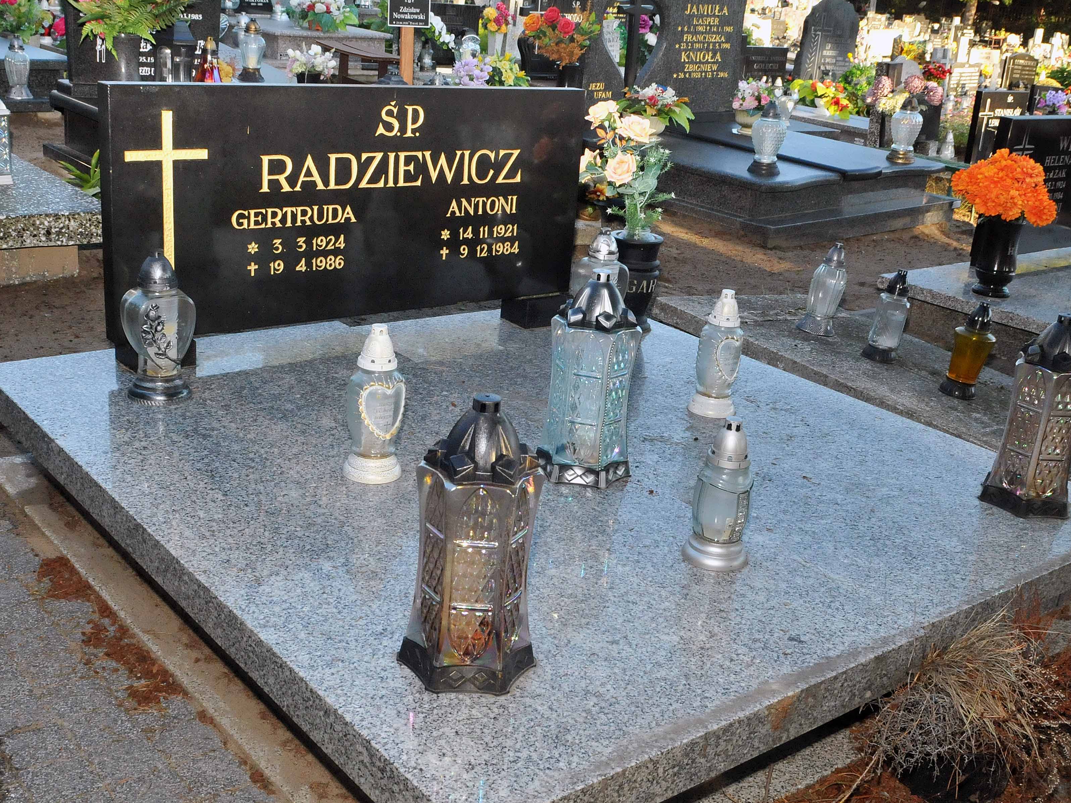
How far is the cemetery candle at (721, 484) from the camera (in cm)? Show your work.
Edge pixels: (728, 418), (718, 571)
Physical size ≈ 25.9 cm
Apparent size = √((728 - 718)² + (571 - 418)²) = 153 px
Focal length ≈ 1000 px
Depth = focal length · physical size / apparent size = 1000 · 25.9 / 153 = 169.3 cm
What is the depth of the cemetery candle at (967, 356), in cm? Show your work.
Edge pixels: (986, 302), (959, 399)
Physical size ≈ 26.0 cm
Apparent size = √((986 - 959)² + (399 - 302)²) = 101 px
Depth = focal length · physical size / apparent size = 1000 · 26.0 / 101 = 257.4 cm
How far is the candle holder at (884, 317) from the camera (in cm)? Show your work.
Edge pixels: (905, 270), (876, 361)
Physical size ≈ 26.3 cm
Apparent size = √((905 - 876)² + (361 - 270)²) = 96 px
Depth = focal length · physical size / apparent size = 1000 · 26.3 / 96 = 274.0 cm
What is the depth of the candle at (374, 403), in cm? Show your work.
Edge pixels: (380, 323), (372, 483)
Physical size ≈ 31.1 cm
Apparent size = √((380 - 372)² + (483 - 323)²) = 160 px
Depth = focal length · physical size / apparent size = 1000 · 31.1 / 160 = 194.4 cm
